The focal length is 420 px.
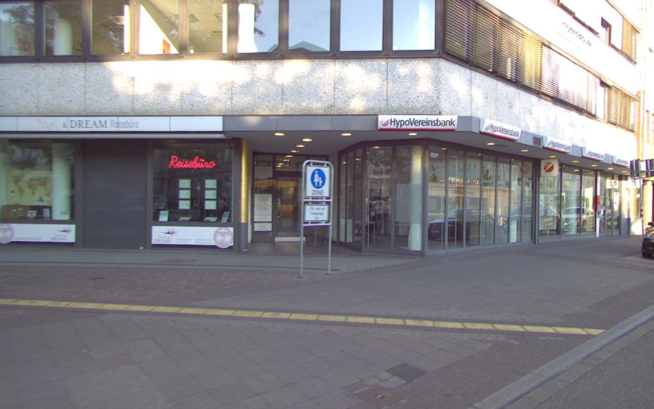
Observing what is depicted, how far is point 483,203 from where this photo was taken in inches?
524

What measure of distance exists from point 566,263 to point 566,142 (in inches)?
173

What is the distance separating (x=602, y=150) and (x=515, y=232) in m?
4.37

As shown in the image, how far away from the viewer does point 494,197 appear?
13.6m

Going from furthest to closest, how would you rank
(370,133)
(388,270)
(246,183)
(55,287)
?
1. (246,183)
2. (370,133)
3. (388,270)
4. (55,287)

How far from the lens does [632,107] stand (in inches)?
788

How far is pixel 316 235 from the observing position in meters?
14.7

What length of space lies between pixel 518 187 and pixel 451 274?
7.51 meters

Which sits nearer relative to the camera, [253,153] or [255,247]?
[255,247]

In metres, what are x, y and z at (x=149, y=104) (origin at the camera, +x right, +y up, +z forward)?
(-4.66, 2.52, 11.13)

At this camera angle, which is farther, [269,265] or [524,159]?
[524,159]

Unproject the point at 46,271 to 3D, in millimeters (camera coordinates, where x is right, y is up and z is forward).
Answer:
(-5589, -1276, 8432)

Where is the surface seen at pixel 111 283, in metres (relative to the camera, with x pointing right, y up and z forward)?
(-3.62, -1.28, 7.11)

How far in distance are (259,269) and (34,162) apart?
9.72 meters

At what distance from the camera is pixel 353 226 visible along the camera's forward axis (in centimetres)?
1422

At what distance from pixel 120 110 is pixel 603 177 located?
65.2 feet

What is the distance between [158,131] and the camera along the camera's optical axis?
34.8ft

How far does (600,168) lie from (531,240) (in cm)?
720

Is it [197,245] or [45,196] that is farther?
[45,196]

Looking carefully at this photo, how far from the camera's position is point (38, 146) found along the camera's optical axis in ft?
44.6

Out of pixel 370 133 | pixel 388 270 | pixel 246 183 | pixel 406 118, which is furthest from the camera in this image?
pixel 246 183

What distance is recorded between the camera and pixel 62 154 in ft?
40.0

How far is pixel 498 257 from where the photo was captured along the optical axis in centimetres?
1089
